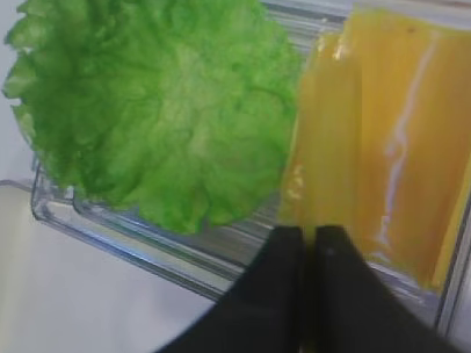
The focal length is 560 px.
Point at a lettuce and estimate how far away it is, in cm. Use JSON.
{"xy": [152, 77], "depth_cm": 27.2}
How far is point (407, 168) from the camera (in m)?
0.206
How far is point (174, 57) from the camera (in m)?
0.272
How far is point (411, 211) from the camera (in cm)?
20.3
